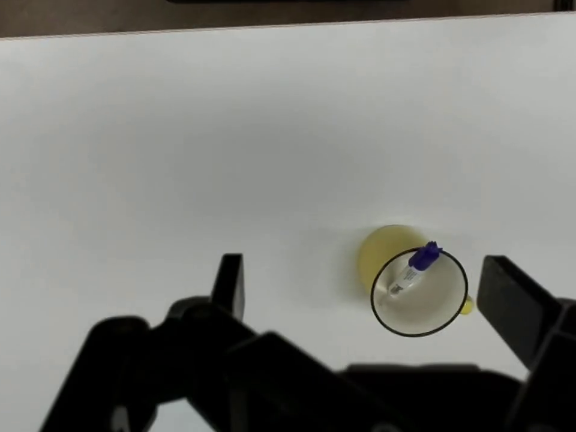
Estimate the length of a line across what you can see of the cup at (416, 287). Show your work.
Physical size ≈ 12.1 cm
Endpoints: (391, 225), (435, 332)
Size in pixels = √((435 - 391)² + (332 - 225)²) = 116 px
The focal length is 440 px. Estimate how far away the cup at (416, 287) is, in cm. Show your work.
Distance from the camera = focal length × physical size / size in pixels = 440 × 12.1 / 116 = 45.9 cm
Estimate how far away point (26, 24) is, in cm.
118.9
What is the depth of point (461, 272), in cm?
42.0
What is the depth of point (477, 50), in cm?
44.4
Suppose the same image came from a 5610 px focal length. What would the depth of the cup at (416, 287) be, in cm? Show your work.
Distance from the camera = focal length × physical size / size in pixels = 5610 × 12.1 / 116 = 585.2 cm
